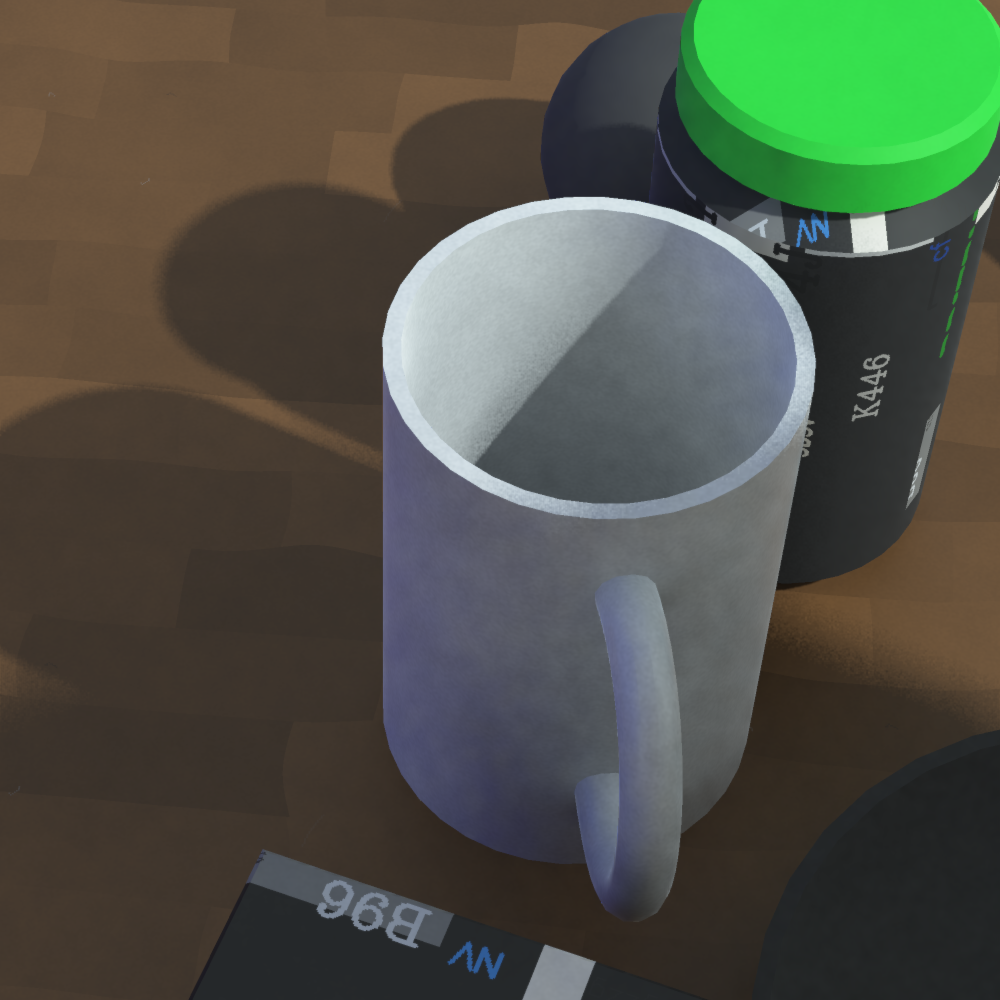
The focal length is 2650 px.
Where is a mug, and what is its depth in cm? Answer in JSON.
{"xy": [540, 587], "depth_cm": 41.8}
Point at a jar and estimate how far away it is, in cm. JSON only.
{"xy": [847, 222], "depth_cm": 44.3}
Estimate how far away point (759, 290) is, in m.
0.437
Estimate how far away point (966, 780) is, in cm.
46.8
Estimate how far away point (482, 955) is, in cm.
39.6
